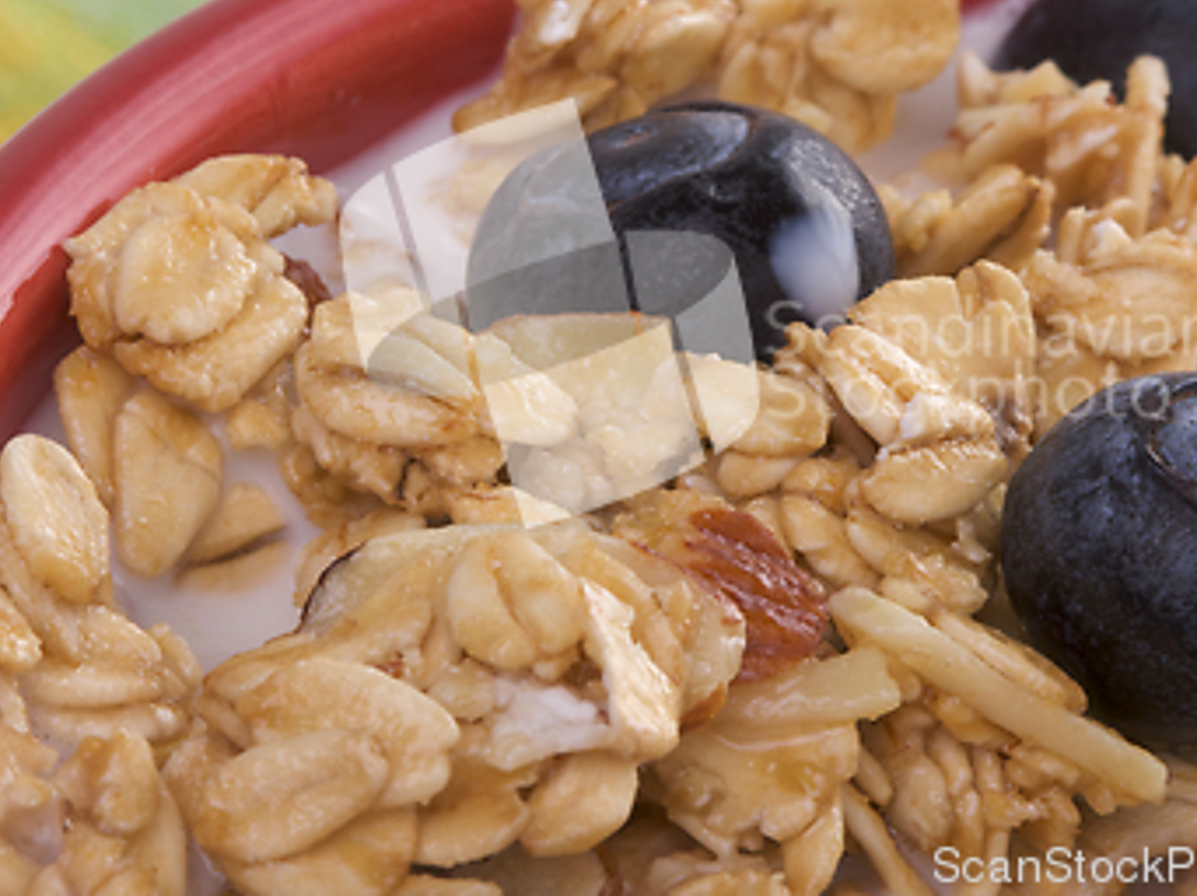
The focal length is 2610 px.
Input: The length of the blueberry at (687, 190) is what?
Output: 0.6 inches
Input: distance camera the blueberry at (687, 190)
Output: 3.7 inches
